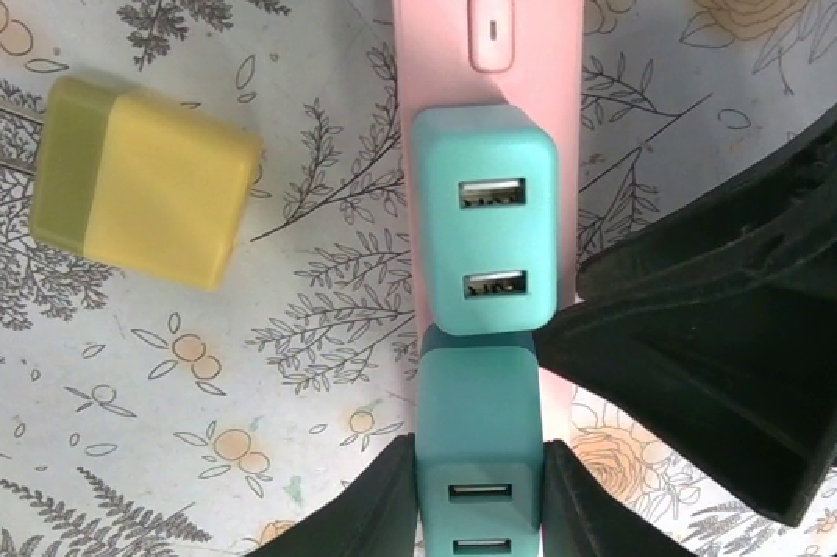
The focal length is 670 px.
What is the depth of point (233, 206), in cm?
16.4
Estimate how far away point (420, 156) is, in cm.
12.3
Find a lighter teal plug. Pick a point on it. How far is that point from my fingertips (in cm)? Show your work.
Where the fingertips would meet: at (482, 447), depth ≈ 14.9 cm
Lighter teal plug: at (486, 156), depth ≈ 12.1 cm
Forward = object depth − fingertip depth = 12.1 − 14.9 = -2.8 cm
Right of the fingertips ≈ 0.1 cm
Down from the fingertips ≈ -5.6 cm
Straight-line distance = √(forward² + right² + down²) = √((-2.8)² + 0.1² + (-5.6)²) = 6.3 cm
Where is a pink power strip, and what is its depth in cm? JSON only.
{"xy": [491, 36], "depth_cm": 15.1}
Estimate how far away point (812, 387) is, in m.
0.139
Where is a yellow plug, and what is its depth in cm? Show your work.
Position in the image: (146, 167)
Edges: (83, 255), (135, 90)
Size in the image = √((135 − 83)² + (255 − 90)²) = 173 px
Physical size ≈ 4.1 cm
Depth = focal length × physical size / size in the image = 670 × 4.1 / 173 = 15.9 cm
